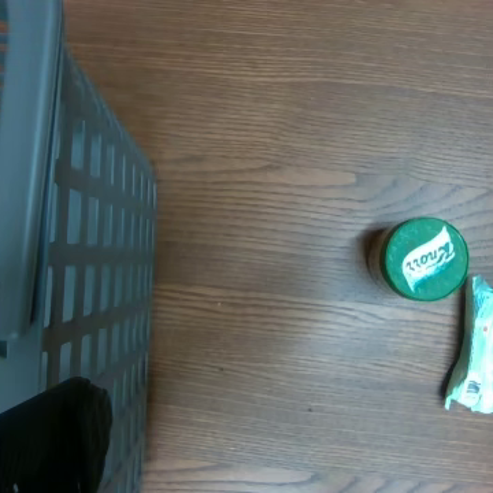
Report the depth value at the grey basket seen at (x=14, y=184). [metres]
Answer: 0.148m
Sideways adjustment for the green-lidded jar seen at (x=418, y=255)? [metres]
Answer: right by 0.080m
How much distance separates the camera from the green-lidded jar seen at (x=418, y=255)? [metres]
Answer: 0.336m
